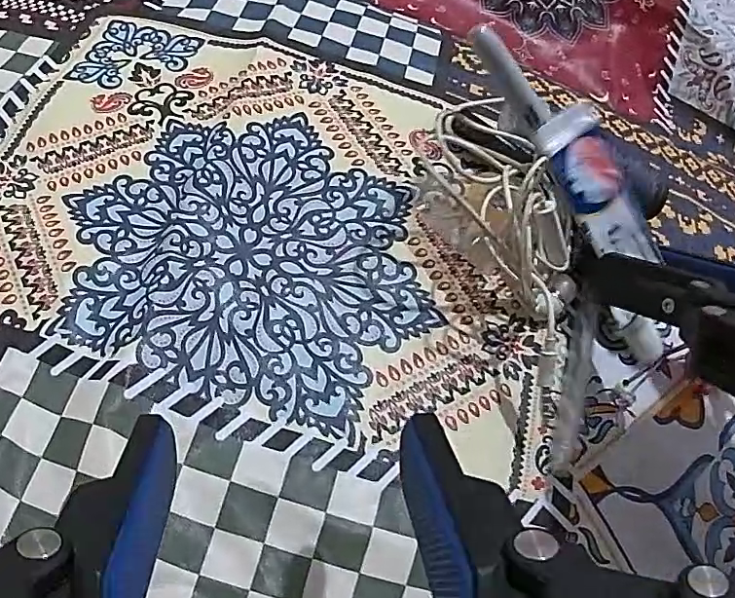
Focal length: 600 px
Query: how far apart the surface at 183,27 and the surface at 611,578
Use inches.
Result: 11.1 inches
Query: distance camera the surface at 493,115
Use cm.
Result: 27.3 centimeters
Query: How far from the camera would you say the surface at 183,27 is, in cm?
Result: 26.0 centimeters
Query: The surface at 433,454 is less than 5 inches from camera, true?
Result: yes
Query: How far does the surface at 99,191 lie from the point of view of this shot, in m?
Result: 0.203 meters
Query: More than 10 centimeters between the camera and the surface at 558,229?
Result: yes
